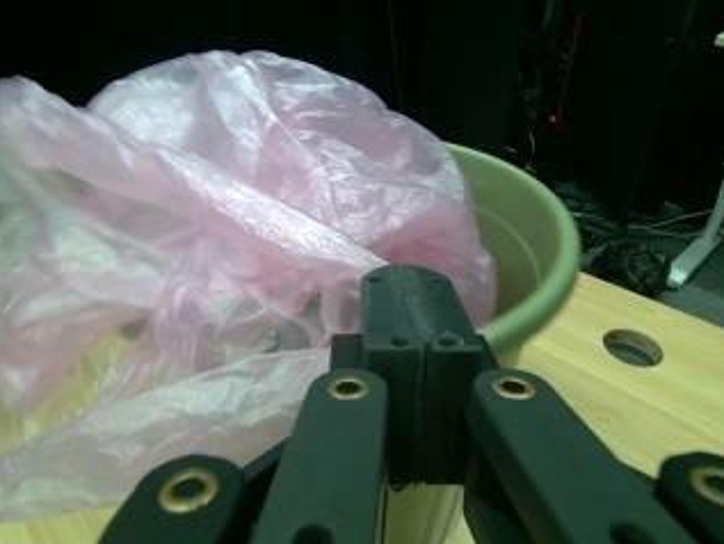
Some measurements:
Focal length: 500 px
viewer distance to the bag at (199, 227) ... 0.15 m
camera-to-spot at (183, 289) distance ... 0.14 m
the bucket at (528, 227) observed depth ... 0.26 m
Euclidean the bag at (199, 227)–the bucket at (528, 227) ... 0.18 m
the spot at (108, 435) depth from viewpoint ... 0.12 m
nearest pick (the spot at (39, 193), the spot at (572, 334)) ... The spot at (39, 193)
